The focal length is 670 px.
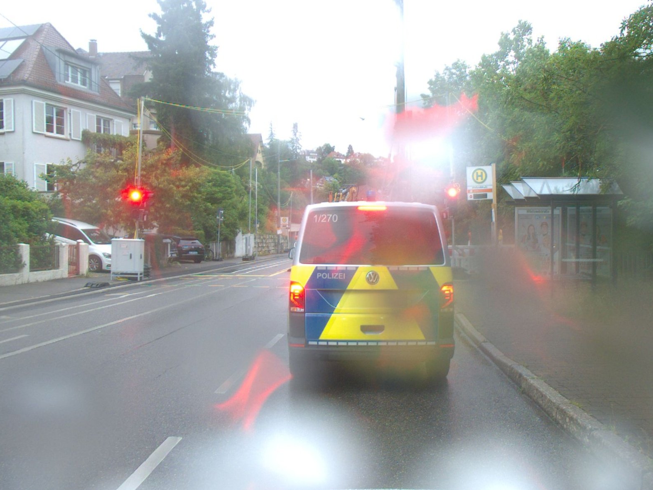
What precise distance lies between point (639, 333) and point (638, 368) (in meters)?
3.16

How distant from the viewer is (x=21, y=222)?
2056 centimetres

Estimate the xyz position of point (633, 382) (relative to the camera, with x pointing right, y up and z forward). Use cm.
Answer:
(304, -130, 653)

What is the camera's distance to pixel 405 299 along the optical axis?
699 cm

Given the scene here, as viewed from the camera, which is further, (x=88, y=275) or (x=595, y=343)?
(x=88, y=275)

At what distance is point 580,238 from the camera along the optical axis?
17.2m

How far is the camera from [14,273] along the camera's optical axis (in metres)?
19.6

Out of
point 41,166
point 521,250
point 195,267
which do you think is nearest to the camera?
point 521,250

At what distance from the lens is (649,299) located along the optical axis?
12013 mm

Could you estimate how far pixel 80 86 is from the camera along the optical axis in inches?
1519

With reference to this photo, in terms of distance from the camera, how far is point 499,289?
18.3 metres

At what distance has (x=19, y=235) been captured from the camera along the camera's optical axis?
66.6 ft

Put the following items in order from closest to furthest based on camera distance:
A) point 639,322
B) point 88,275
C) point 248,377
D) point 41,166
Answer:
point 248,377, point 639,322, point 88,275, point 41,166

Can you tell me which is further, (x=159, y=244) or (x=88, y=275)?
(x=159, y=244)

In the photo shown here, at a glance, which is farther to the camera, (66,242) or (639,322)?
(66,242)

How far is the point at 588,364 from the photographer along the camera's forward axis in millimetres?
7707

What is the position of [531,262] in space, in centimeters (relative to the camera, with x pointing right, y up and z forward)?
(584, -46, 1887)

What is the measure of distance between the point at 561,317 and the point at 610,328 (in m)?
1.50

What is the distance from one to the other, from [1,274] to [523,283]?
1530 centimetres

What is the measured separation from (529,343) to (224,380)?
4628mm

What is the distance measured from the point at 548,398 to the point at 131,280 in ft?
61.4

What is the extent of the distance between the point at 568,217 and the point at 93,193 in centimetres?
2035

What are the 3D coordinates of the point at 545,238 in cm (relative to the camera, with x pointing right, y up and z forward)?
(623, 16, 1880)
